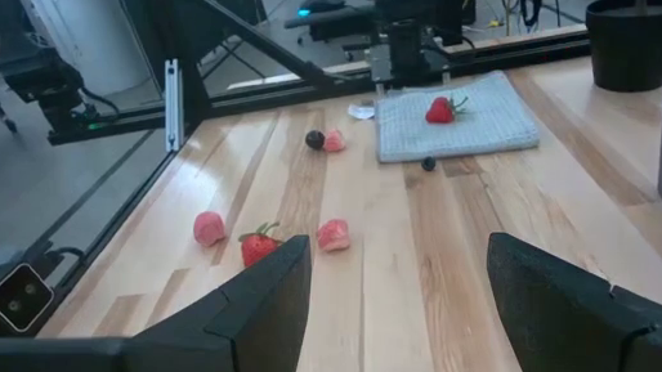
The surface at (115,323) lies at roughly 35.7 centimeters from the camera.
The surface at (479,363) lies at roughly 25.5 centimeters from the camera.
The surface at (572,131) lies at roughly 45.1 centimeters from the camera.
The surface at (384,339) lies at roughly 28.5 centimeters from the camera.
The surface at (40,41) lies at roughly 67.5 centimeters from the camera.
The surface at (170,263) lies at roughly 40.9 centimeters from the camera.
